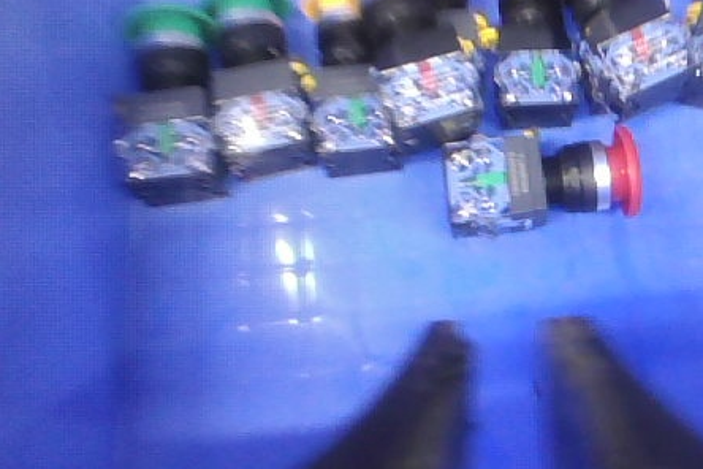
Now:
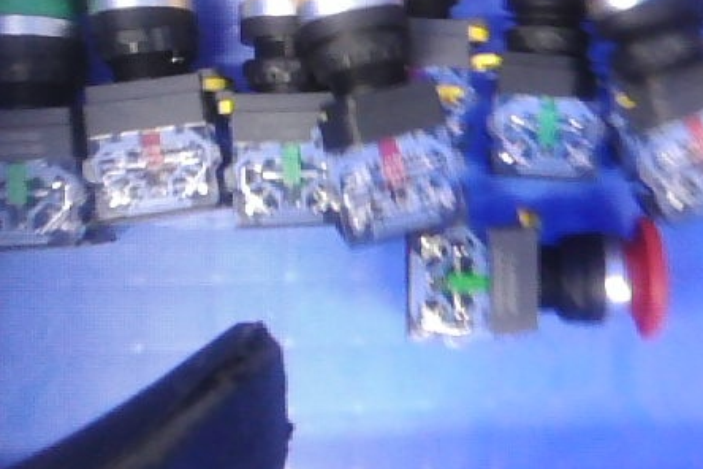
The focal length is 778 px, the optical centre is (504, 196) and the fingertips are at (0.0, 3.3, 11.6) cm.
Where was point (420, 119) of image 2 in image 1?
[444, 47]
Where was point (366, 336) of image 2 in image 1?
[419, 247]
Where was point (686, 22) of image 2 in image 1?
out of view
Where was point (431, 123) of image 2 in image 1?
[452, 50]
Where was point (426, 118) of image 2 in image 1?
[449, 46]
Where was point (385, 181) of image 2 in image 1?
[424, 88]
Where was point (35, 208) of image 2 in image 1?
[177, 152]
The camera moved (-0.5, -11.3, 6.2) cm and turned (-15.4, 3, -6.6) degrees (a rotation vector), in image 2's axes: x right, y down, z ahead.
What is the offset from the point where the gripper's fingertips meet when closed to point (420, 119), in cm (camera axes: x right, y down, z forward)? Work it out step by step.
In image 1: (444, 47)
Lens distortion: small
Corrected for the turn = (444, 47) rotated by (15.4, -3, 6.6) degrees = (427, -198)
Parallax in y = -198 - 119 = -317 px
Pixels from centre = -198 - 196 = -394 px
Depth = (focal length * move down - pixels from centre * move ahead) / parallax = (778 * (-11.3) - (-394) * 6.2) / (-317) = (-8791.4 - (-2442.8)) / (-317) = -6348.6 / (-317) = 20.0 cm
Right of the camera = (x - centre x) * depth / focal length = (420 - 504) * 20.0 / 778 = -2.2 cm
Down from the camera = (y - centre y) * depth / focal length = (119 - 196) * 20.0 / 778 = -2.0 cm
Offset = (right, down, depth) - fingertips = (-2.2, -2.0, 20.0) - (0.0, 3.3, 11.6) = (-2.2, -5.3, 8.4) cm
Is that point where the fingertips would close? no
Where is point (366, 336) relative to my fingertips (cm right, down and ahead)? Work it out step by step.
In image 1: (419, 247)
Lens distortion: small
Corrected for the turn = (419, 247) rotated by (15.4, -3, 6.6) degrees = (382, 23)
Parallax in y = 23 - 336 = -313 px
Pixels from centre = 23 - 196 = -173 px
Depth = (focal length * move down - pixels from centre * move ahead) / parallax = (778 * (-11.3) - (-173) * 6.2) / (-313) = (-8791.4 - (-1072.6)) / (-313) = -7718.8 / (-313) = 24.7 cm
Right of the camera = (x - centre x) * depth / focal length = (366 - 504) * 24.7 / 778 = -4.4 cm
Down from the camera = (y - centre y) * depth / focal length = (336 - 196) * 24.7 / 778 = 4.4 cm
Offset = (right, down, depth) - fingertips = (-4.4, 4.4, 24.7) - (0.0, 3.3, 11.6) = (-4.4, 1.1, 13.1) cm
Is that point where the fingertips would close? no
